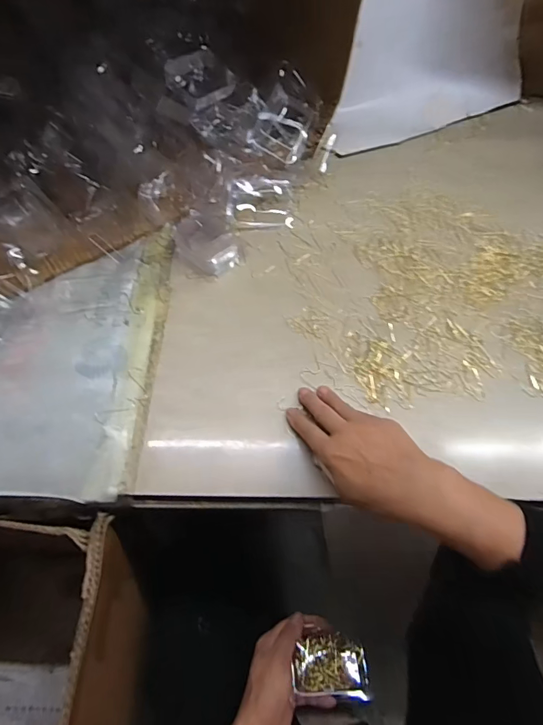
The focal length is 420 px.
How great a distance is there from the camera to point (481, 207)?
61.0cm

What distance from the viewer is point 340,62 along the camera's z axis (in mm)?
577

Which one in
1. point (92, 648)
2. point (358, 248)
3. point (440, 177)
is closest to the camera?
point (92, 648)

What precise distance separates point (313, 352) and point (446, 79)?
23.33 inches

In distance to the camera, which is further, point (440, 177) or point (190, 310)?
point (440, 177)

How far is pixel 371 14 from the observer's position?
68.1 centimetres

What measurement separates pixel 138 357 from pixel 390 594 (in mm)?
486

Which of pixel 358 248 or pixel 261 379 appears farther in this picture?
pixel 358 248

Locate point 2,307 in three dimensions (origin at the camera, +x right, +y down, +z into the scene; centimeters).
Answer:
(-33.5, -6.8, 51.9)

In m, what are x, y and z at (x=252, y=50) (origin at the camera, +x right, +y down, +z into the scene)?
(-0.027, -0.435, 0.580)

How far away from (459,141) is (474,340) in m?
0.41

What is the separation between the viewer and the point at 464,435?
435 mm

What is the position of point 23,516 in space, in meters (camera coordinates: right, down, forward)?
(-0.252, 0.156, 0.423)

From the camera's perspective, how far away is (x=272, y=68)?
0.57 metres

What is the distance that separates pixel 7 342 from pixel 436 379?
1.616ft

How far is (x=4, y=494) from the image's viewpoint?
0.40 meters

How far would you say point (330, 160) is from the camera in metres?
0.66

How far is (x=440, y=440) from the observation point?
43.3 cm

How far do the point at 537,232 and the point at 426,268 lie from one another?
176 mm

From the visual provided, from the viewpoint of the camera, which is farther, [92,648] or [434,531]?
[92,648]

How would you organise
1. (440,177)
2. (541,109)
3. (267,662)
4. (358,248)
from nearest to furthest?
(267,662), (358,248), (440,177), (541,109)

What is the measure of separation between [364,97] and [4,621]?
1.11 meters

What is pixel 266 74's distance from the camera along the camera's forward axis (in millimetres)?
577
